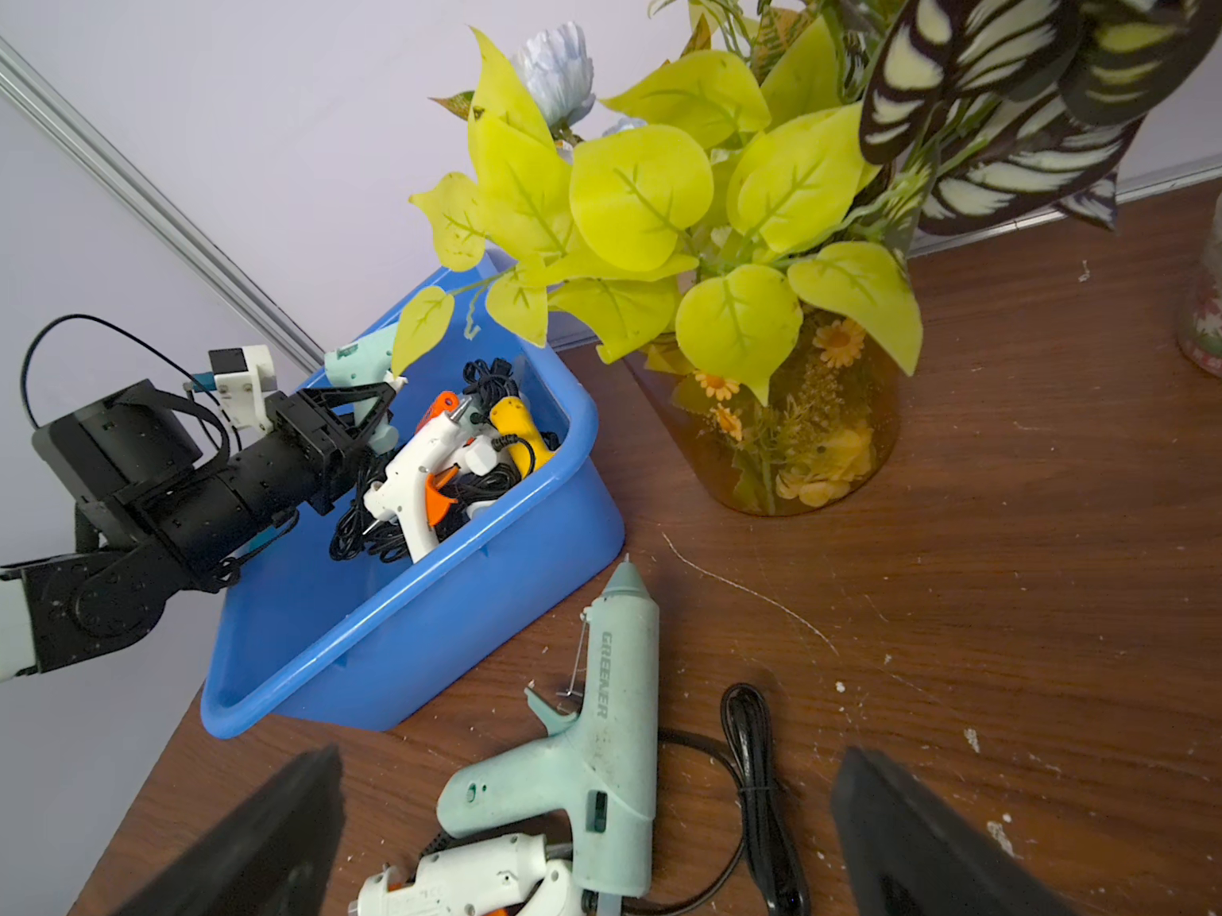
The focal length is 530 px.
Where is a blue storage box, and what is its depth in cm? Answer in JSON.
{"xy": [344, 643], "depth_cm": 31.8}
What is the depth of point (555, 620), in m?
0.410
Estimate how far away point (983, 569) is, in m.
0.283
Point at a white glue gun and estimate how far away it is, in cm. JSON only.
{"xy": [476, 879], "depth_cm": 29.0}
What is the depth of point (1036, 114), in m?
0.166
